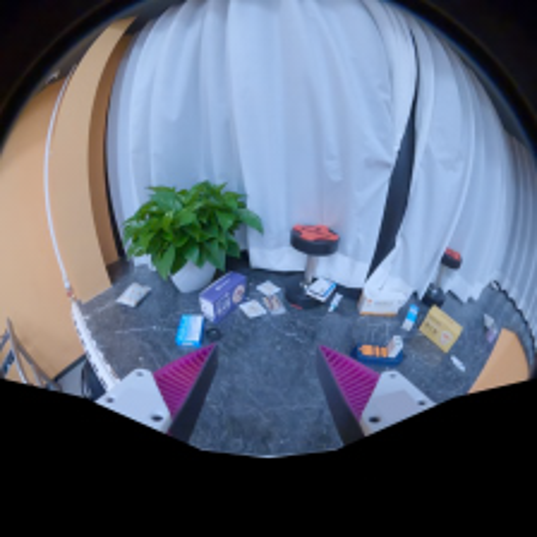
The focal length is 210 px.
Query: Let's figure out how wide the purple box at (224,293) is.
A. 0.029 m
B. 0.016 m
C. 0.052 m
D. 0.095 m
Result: D
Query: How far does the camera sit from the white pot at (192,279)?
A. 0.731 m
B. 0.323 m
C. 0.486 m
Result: A
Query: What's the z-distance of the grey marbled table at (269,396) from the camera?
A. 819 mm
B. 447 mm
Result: B
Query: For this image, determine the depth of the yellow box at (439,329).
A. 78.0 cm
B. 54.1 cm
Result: B
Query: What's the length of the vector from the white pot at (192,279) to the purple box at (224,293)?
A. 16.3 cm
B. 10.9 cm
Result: A
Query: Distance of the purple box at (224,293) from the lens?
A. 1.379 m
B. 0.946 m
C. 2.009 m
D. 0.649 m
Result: D
